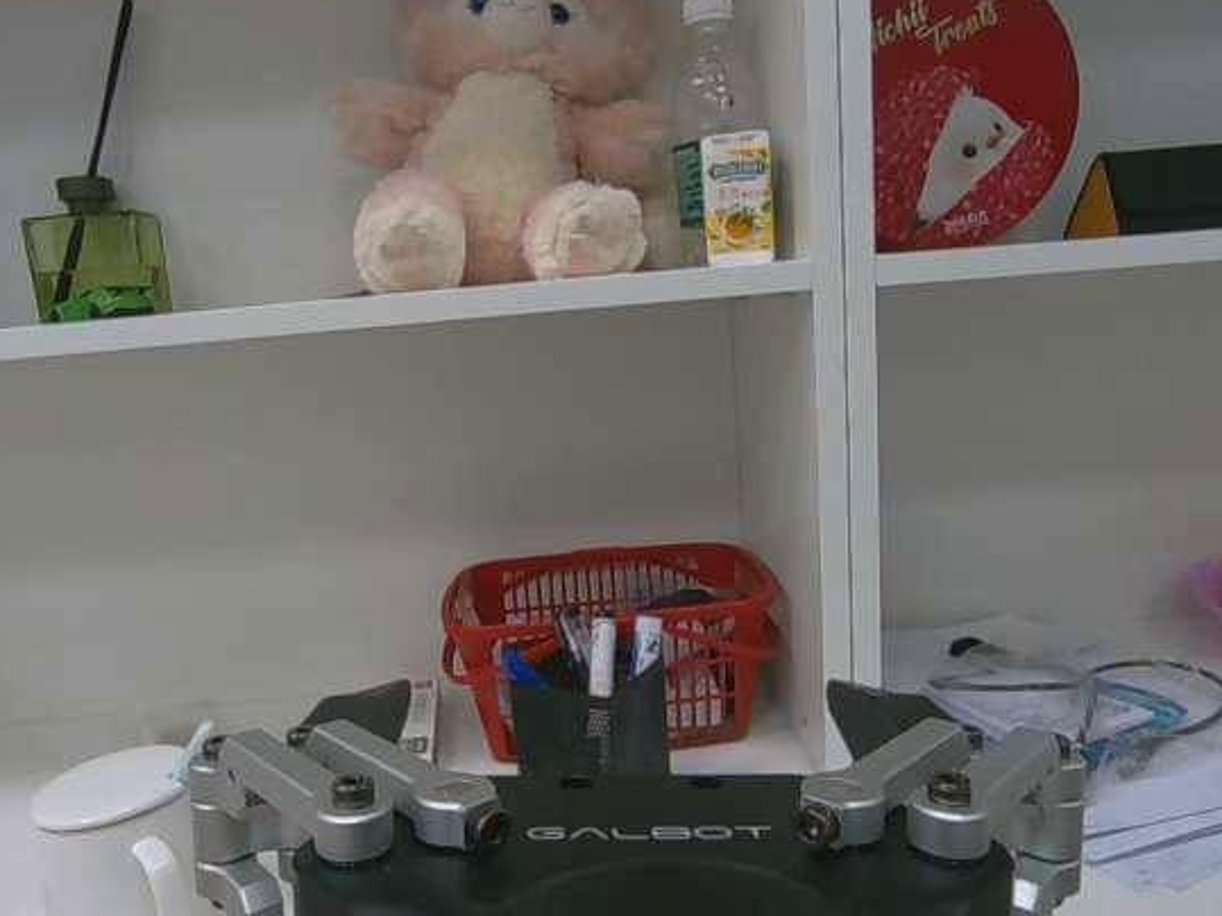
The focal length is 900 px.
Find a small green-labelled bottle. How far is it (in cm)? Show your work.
Location: (96, 255)
Opposite edges: (27, 257), (162, 238)
Span in the image = √((162 - 27)² + (257 - 238)²) = 136 px
True span ≈ 10.1 cm
Depth = focal length × true span / span in the image = 900 × 10.1 / 136 = 66.8 cm
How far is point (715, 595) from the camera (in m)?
0.756
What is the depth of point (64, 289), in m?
0.649
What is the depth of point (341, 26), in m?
0.709
